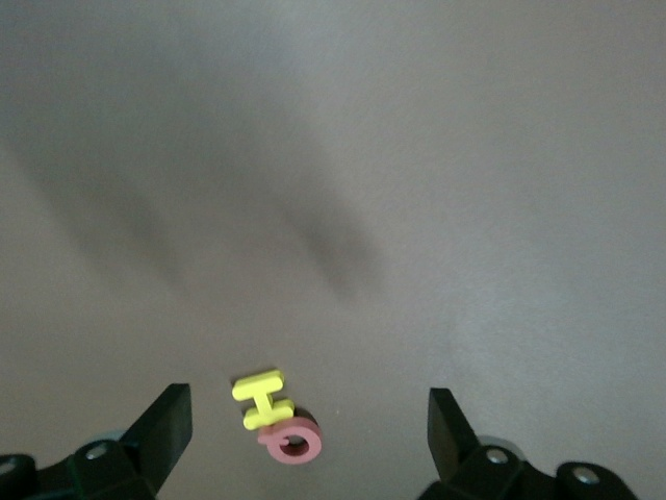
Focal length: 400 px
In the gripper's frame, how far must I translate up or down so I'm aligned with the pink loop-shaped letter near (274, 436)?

down 5.2 cm

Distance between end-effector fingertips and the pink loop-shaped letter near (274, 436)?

9.0 cm

